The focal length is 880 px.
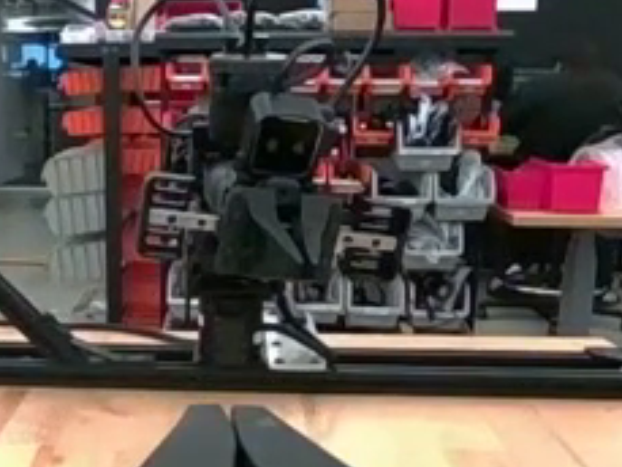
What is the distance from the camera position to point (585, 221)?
252.5 cm

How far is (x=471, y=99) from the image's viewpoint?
2.57 m

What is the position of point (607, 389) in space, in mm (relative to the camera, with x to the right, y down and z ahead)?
(247, 136, 808)

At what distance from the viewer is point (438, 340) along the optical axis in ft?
3.00

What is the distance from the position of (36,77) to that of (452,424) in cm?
488.0

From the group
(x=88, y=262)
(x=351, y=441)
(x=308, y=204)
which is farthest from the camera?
(x=88, y=262)

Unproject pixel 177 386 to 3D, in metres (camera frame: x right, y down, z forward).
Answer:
(-0.118, 0.134, 0.758)

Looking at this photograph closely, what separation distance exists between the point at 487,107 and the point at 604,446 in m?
2.00

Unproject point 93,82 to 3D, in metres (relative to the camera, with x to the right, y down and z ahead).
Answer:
(-0.727, -0.503, 2.883)

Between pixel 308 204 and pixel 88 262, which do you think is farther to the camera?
pixel 88 262

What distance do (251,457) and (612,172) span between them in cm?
268.7

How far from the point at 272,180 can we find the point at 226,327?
0.656 ft

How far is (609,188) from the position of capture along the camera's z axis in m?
2.65

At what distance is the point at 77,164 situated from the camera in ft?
9.62

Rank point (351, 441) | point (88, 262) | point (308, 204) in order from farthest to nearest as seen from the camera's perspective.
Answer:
point (88, 262), point (351, 441), point (308, 204)

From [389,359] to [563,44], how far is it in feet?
14.31

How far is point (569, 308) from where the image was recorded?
9.758 feet

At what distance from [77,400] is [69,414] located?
31 mm

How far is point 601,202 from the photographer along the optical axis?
2.64 meters

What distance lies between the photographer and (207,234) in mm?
614

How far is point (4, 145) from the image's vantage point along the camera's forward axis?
5.14 metres
